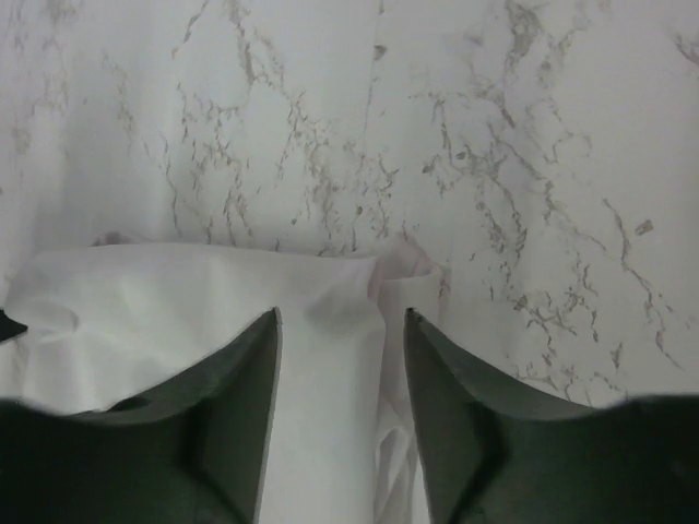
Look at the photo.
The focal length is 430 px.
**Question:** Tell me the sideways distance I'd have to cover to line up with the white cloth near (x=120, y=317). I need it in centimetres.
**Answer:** left by 11.4

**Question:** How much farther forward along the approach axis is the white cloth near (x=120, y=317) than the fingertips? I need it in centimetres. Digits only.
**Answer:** 4.0

